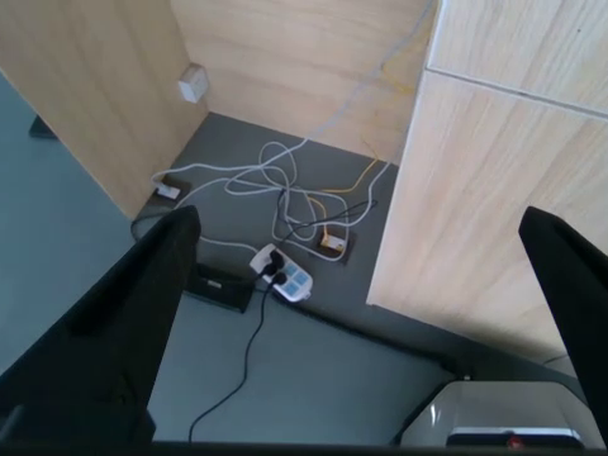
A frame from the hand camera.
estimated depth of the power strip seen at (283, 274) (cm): 105.0
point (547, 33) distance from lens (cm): 33.0
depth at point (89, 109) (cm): 93.0
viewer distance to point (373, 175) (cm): 117.9
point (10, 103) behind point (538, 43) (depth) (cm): 101.9
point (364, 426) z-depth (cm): 90.4
